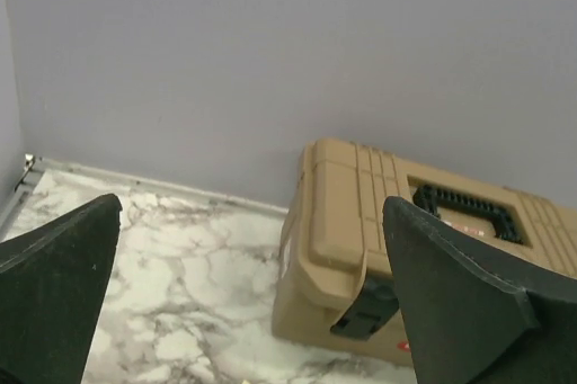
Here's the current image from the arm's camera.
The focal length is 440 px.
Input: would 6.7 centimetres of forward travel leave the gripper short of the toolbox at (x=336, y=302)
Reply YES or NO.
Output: YES
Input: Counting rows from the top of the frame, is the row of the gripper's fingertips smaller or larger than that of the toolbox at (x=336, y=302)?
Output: smaller
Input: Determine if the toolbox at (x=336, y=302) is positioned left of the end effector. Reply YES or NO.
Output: NO
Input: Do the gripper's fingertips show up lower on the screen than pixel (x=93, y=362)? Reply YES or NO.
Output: NO
